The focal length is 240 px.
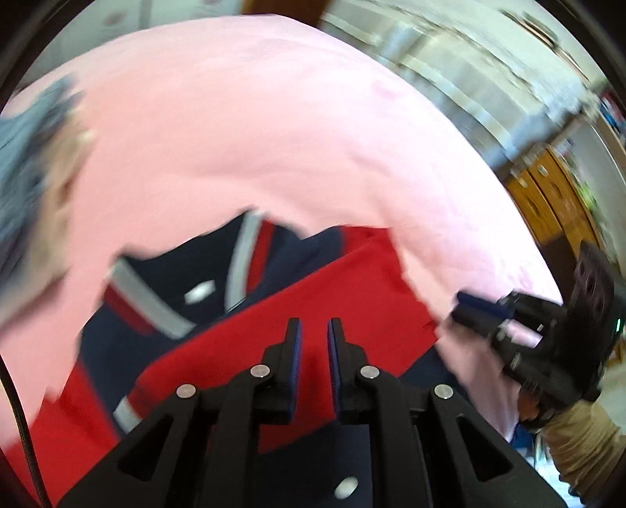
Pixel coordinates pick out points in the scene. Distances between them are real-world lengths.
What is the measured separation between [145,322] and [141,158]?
0.672 ft

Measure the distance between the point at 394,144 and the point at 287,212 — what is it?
25.1cm

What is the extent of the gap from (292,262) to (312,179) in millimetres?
121

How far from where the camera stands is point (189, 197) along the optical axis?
0.217 meters

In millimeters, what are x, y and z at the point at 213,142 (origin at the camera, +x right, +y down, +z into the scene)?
(-123, -155, 256)

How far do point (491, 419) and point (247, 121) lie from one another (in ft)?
1.750

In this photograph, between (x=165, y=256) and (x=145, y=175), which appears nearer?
(x=165, y=256)

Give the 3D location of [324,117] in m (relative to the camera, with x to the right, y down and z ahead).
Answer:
(0.021, -0.239, 0.337)

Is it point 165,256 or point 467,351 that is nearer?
point 165,256

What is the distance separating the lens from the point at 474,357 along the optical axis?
0.763 feet

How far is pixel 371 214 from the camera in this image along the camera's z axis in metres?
0.277

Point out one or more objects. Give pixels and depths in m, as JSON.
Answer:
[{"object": "red sleeve", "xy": [313, 297], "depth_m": 0.186}, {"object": "striped collar", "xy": [243, 253], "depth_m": 0.200}, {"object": "jacket", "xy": [204, 273], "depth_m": 0.187}]

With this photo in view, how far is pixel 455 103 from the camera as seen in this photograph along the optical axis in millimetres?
768

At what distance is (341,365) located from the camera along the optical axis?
9.0 cm

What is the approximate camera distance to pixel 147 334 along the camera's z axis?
0.480ft

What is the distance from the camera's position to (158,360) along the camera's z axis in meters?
0.135

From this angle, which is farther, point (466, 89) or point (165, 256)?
point (466, 89)

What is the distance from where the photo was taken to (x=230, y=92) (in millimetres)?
312
